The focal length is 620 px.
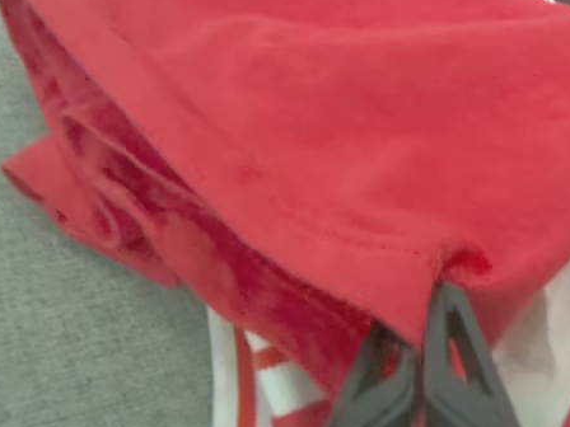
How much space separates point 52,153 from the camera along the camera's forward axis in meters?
0.157

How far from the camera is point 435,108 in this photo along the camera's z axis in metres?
0.145

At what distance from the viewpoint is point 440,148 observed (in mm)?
140

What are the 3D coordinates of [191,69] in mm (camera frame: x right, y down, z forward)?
(-21, -33, 155)

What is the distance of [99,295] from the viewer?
0.453ft

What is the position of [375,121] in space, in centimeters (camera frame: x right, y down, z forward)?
(2.1, -2.1, 14.5)

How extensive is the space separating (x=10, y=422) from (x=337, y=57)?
0.102m

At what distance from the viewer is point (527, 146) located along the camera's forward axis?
5.35 inches

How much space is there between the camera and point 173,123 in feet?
0.464

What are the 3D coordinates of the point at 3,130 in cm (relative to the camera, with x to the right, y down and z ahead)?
(-6.6, -1.9, 16.4)

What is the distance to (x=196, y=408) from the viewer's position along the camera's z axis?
0.409 ft

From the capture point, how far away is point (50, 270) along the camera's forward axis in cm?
13.9

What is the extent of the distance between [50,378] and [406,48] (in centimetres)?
10.6

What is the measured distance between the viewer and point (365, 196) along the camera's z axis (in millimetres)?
130

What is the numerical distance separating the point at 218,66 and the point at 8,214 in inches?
2.22
